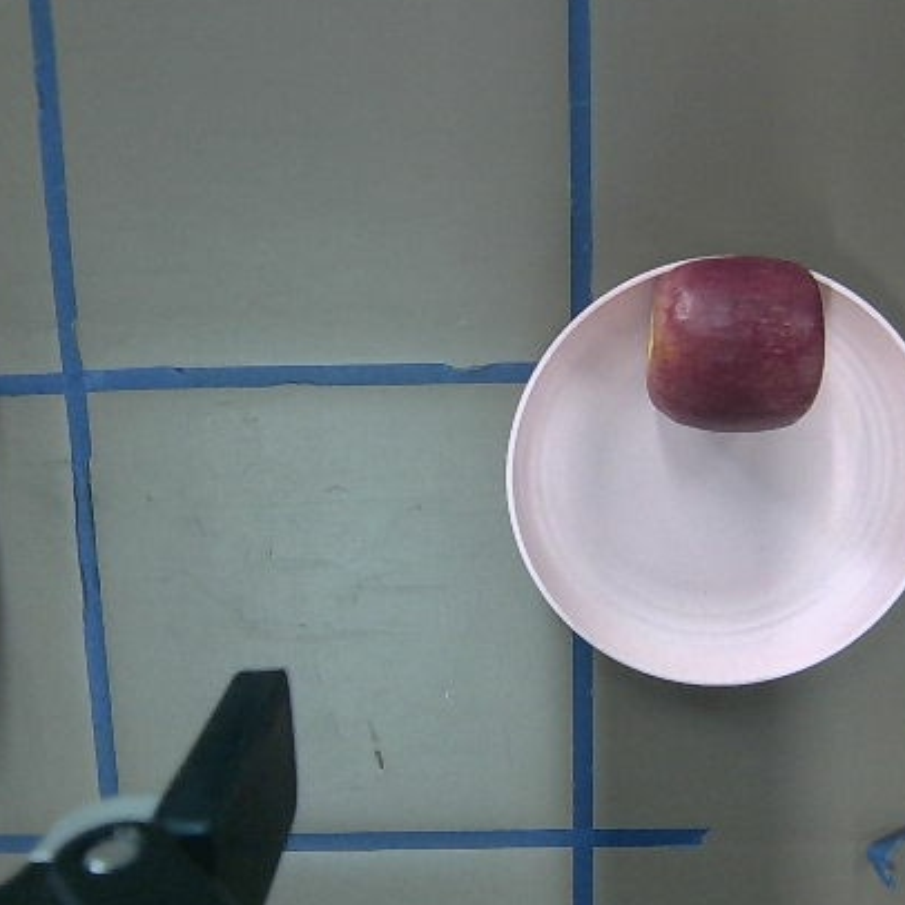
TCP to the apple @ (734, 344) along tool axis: 26.3 cm
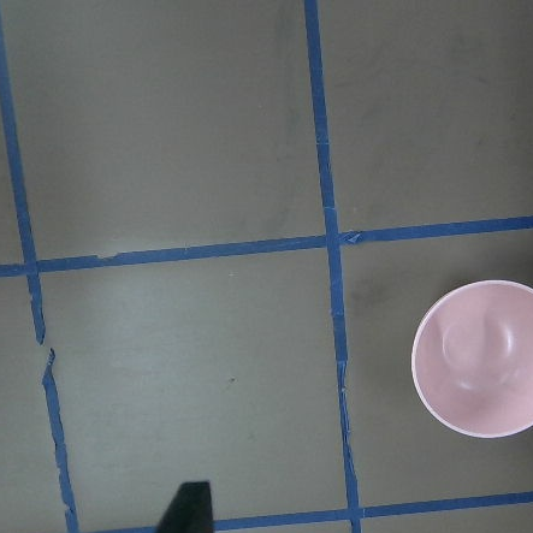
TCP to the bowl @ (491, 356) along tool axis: 30.7 cm
